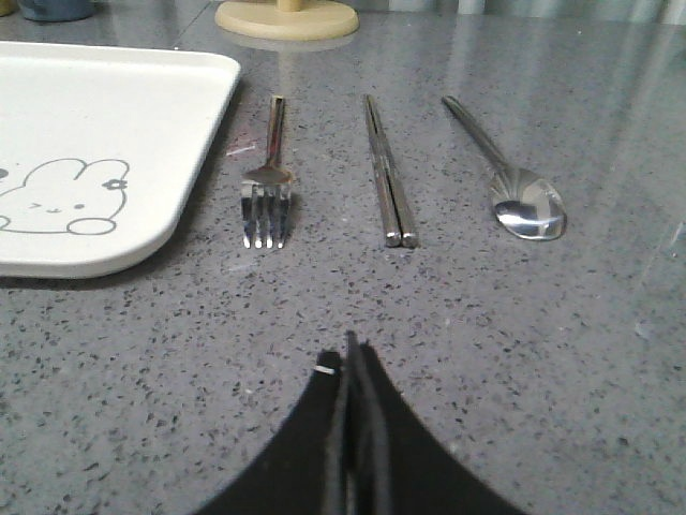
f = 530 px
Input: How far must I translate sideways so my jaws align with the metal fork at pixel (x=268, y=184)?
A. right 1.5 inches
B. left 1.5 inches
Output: B.
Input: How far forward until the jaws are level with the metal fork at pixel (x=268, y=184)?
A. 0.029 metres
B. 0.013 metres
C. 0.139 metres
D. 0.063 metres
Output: C.
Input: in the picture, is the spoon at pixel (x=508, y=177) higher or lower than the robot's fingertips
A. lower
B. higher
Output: B.
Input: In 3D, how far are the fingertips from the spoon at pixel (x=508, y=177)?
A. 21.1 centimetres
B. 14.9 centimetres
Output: A.
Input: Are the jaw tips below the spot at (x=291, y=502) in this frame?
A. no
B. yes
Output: A.
